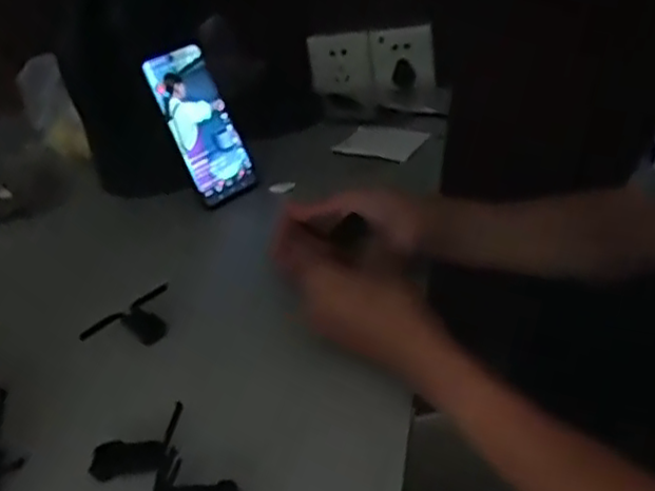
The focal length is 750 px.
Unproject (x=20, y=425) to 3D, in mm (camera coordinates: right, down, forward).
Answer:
(-205, 120, 498)

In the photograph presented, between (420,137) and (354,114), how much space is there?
0.384 ft

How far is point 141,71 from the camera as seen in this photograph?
2.449 ft

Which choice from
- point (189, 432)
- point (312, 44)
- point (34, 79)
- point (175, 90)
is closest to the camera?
point (189, 432)

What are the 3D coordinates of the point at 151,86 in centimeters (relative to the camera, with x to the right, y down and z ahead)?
(-17.8, -16.0, 75.2)

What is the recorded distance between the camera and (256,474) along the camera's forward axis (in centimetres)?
44.0

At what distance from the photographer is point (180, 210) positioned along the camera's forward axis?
796 millimetres

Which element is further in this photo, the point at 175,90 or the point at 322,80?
the point at 322,80

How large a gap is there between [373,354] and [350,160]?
0.396 meters

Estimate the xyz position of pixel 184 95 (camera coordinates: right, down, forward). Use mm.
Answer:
(-148, -155, 772)

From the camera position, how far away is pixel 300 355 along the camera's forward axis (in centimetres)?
54.9

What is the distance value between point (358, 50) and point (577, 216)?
504mm

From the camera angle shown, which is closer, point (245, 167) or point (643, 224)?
point (643, 224)

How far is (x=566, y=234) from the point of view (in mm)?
680

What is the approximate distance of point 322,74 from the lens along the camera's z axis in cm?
110.4

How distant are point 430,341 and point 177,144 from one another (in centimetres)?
41.6

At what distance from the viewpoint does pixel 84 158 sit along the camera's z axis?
91.2 centimetres

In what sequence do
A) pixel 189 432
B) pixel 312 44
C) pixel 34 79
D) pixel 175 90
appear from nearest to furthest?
1. pixel 189 432
2. pixel 175 90
3. pixel 34 79
4. pixel 312 44

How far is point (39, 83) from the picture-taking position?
0.970 m

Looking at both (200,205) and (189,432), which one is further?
(200,205)

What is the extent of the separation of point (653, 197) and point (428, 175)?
298mm

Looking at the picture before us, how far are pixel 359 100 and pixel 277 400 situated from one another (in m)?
0.549

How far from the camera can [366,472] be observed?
1.499 feet
